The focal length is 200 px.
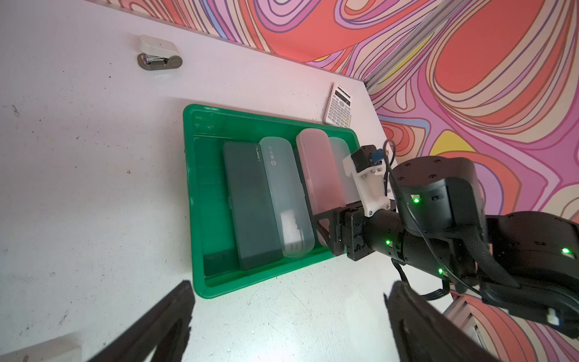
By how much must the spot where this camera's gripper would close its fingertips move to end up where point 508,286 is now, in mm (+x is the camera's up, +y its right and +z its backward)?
(-34, 182, -73)

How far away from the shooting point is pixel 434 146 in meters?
0.63

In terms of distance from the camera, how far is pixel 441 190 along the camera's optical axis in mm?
176

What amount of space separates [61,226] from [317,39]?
0.64 meters

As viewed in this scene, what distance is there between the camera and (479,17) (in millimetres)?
528

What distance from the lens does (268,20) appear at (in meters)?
0.49

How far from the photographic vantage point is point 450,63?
585 mm

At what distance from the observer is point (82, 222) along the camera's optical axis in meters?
0.24

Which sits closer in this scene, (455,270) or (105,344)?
(455,270)

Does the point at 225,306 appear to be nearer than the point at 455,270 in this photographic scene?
No

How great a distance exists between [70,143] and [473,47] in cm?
87.3

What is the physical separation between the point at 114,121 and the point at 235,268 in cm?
26.9

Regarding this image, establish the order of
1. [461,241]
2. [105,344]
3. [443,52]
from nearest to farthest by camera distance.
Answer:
1. [461,241]
2. [105,344]
3. [443,52]

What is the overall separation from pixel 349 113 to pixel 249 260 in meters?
0.48

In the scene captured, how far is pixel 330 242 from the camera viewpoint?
310 millimetres

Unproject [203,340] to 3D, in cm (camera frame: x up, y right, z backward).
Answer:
(-19.5, -11.2, -26.0)

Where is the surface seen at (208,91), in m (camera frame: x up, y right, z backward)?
(0.158, -0.160, -0.396)

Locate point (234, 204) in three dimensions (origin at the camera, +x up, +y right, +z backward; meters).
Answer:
(-0.039, -0.087, -0.312)

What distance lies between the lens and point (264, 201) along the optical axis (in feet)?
1.12

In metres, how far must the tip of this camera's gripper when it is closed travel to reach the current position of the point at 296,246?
0.26

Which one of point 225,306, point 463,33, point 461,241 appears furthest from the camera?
point 463,33

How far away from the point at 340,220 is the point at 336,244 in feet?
0.11

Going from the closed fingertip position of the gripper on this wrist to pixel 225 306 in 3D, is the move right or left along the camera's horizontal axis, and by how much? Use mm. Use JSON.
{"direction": "left", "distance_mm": 92}

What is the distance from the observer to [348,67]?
699 mm

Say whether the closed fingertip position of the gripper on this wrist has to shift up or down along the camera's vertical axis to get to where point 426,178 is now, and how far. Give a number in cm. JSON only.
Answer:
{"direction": "up", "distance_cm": 5.0}

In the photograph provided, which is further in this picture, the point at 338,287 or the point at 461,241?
the point at 338,287

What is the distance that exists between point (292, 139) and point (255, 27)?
0.29 meters
